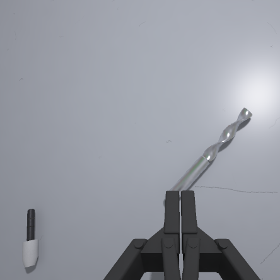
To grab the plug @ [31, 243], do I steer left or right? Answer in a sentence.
To reach the plug @ [31, 243], the hand has to go left.
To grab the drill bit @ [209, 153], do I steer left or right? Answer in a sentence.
To reach the drill bit @ [209, 153], the hand has to go right.
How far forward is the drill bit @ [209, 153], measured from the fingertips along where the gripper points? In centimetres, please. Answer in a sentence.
The remaining forward travel before the fingers are even with the drill bit @ [209, 153] is 6.9 centimetres.
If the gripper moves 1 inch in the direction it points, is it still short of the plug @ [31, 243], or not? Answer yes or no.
no
